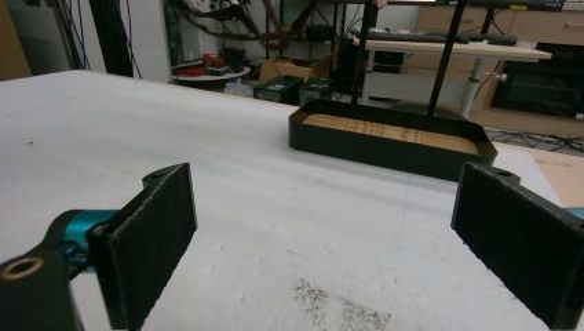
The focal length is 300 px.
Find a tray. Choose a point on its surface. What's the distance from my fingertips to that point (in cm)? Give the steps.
Where the fingertips would meet: pixel (315, 182), depth: about 11.2 cm
Tray: pixel (331, 138), depth: about 29.9 cm
Forward = object depth - fingertip depth = 29.9 - 11.2 = 18.7 cm
Right of the fingertips: about 3.1 cm
Down from the fingertips: about -3.3 cm
Total distance = sqrt(forward^2 + right^2 + down^2) = sqrt(18.7^2 + 3.1^2 + (-3.3)^2) = 19.2 cm
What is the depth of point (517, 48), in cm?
131.3
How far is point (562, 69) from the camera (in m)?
1.99
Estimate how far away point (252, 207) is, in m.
0.23
